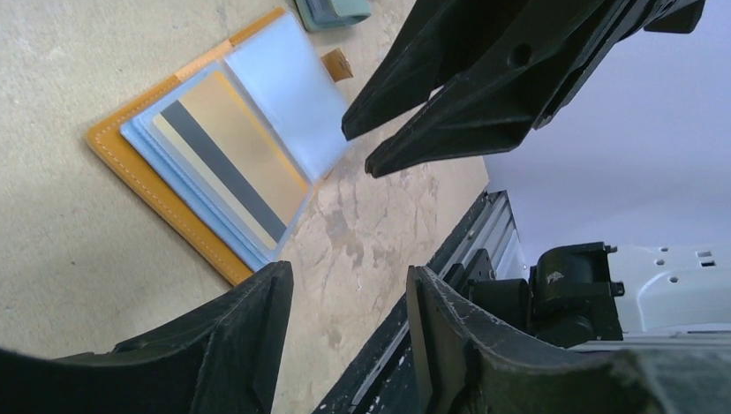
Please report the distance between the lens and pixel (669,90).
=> 49.8 centimetres
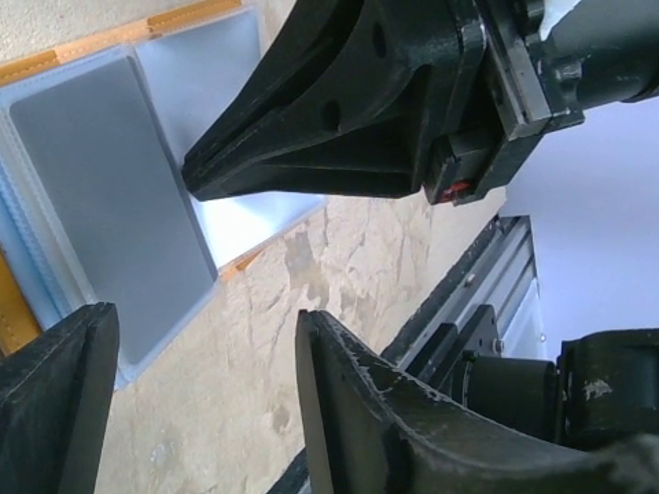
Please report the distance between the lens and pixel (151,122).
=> 18.8 centimetres
